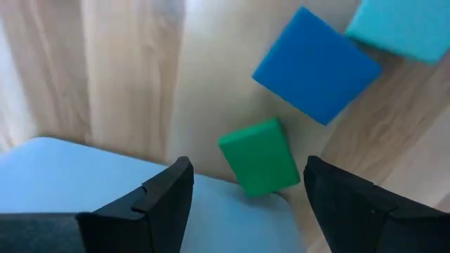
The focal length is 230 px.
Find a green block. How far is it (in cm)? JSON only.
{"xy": [254, 147], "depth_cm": 11.0}
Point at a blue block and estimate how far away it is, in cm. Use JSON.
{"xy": [314, 69], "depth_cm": 8.8}
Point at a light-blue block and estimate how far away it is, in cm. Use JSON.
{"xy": [402, 25], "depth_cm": 8.0}
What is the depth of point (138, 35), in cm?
10.2
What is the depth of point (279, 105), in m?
0.118
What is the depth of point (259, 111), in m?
0.120
